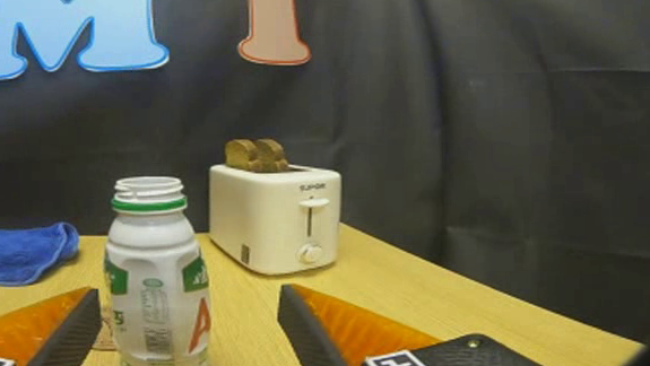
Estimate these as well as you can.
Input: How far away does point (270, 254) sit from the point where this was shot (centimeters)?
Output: 44.0
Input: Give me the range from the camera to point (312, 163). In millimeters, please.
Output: 686
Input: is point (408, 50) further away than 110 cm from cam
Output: no
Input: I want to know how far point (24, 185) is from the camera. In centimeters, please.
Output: 40.5
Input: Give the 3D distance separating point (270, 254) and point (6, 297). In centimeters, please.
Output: 34.8
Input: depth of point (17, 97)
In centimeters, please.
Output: 36.8
